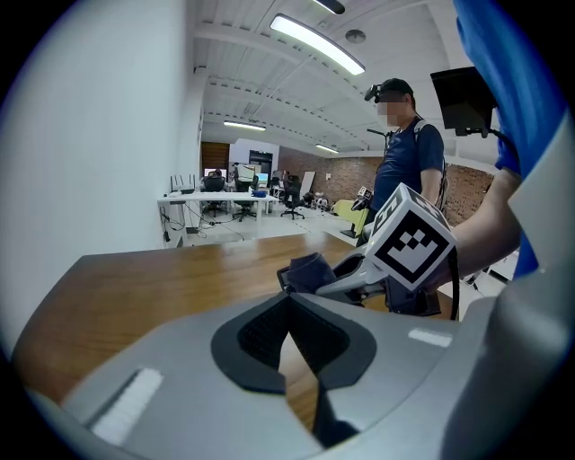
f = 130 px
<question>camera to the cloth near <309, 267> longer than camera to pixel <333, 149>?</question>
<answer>nope</answer>
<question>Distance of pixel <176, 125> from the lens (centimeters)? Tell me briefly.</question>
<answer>The distance from the camera to pixel <176, 125> is 112.5 centimeters.</answer>
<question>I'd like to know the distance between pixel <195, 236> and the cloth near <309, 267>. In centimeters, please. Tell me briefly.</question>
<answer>The straight-line distance between pixel <195, 236> and the cloth near <309, 267> is 227.1 centimeters.</answer>
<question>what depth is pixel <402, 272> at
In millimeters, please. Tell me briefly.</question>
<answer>The camera sees pixel <402, 272> at a depth of 98 millimeters.</answer>
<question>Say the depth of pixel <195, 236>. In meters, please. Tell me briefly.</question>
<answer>The distance between the lens and pixel <195, 236> is 1.918 meters.</answer>
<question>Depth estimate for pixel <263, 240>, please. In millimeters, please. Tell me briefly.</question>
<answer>The range from the camera to pixel <263, 240> is 492 millimeters.</answer>
